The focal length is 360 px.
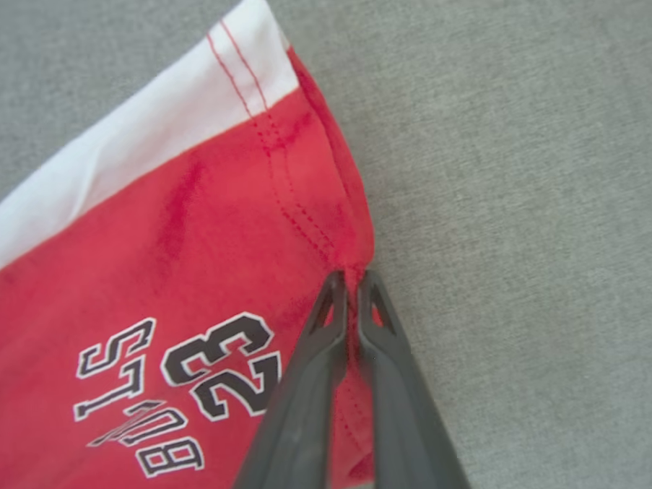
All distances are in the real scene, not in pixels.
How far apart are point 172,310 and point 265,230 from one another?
1.57 inches

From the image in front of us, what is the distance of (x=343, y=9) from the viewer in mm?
127

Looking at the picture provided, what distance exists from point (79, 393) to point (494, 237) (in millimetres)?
149

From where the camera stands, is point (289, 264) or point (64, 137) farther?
point (64, 137)

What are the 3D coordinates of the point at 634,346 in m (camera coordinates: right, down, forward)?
(0.107, 0.036, 0.111)

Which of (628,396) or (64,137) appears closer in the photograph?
(628,396)

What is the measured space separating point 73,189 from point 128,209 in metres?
0.02

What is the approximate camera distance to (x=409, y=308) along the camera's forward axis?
121 millimetres

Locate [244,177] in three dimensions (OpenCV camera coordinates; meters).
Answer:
(-0.026, -0.022, 0.119)

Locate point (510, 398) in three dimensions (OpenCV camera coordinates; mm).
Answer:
(65, 54, 118)

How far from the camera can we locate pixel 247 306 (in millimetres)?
116

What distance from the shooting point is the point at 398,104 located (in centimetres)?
12.3

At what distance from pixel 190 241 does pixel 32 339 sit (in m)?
0.07

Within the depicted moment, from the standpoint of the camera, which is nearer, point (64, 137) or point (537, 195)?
point (537, 195)

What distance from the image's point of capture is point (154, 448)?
120mm

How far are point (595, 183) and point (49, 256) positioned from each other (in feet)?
0.63

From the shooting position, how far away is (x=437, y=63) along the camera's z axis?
0.401 ft

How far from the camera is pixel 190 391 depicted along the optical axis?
116 mm

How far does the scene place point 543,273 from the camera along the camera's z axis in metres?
0.12

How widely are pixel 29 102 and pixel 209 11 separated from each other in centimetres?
7.7

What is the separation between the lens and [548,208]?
0.12 meters
